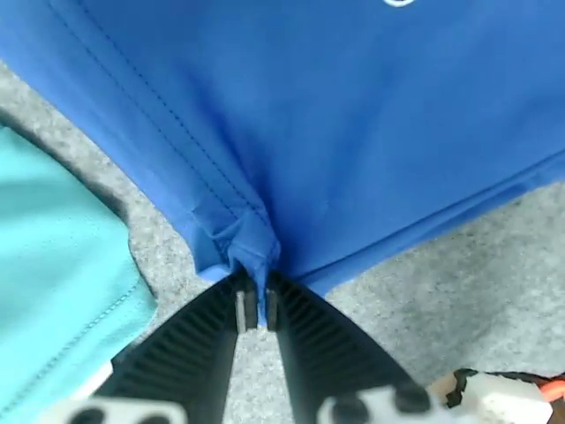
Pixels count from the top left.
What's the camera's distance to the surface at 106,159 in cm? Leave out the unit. 13.9
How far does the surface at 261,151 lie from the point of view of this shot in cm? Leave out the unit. 13.4
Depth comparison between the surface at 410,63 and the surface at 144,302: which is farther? surface at 144,302
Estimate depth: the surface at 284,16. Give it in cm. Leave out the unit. 11.6
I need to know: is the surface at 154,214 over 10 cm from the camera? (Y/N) Y
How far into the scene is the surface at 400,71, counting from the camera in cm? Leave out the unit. 13.1
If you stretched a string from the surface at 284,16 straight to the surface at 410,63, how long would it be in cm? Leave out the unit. 4.4
